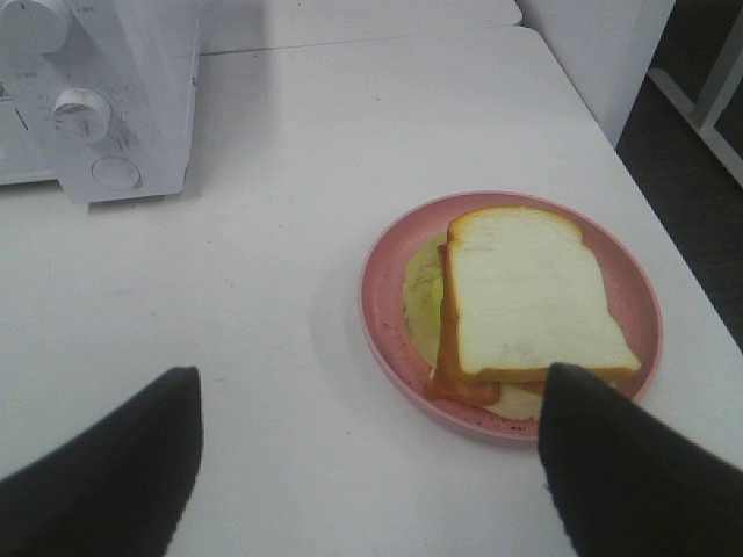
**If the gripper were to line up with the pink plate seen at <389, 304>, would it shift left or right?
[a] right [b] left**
a

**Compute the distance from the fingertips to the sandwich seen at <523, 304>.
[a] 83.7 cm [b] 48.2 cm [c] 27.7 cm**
c

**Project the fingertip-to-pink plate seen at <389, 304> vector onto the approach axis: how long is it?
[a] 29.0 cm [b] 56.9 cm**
a

